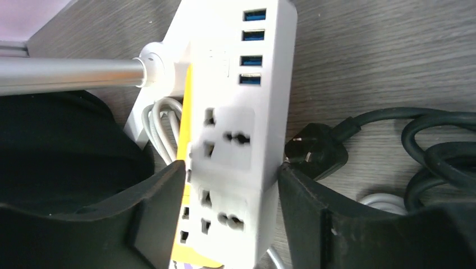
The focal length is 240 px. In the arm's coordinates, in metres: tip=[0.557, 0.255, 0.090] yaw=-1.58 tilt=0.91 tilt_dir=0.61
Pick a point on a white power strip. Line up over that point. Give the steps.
White power strip: at (245, 29)
Spot straight below the gripper: (230, 166)
Error right in the image ≈ 0.018 m
Error up in the image ≈ 0.075 m
Image right, in the arm's axes = (cos(yaw), sin(yaw)) = (cos(-1.58), sin(-1.58)) = (-0.009, -1.000)
Image up, in the arm's axes = (-sin(yaw), cos(yaw)) = (1.000, -0.009)
Move = error right · image right + error up · image up = 0.018 · (-0.009, -1.000) + 0.075 · (1.000, -0.009) = (0.075, -0.019) m
Goal = tip + move = (0.557, 0.255) + (0.075, -0.019) = (0.632, 0.236) m
Distance to move = √(0.075² + (-0.019)²) = 0.077 m
Lined up already (within 0.02 m)? 0.077 ≥ 0.02, so no
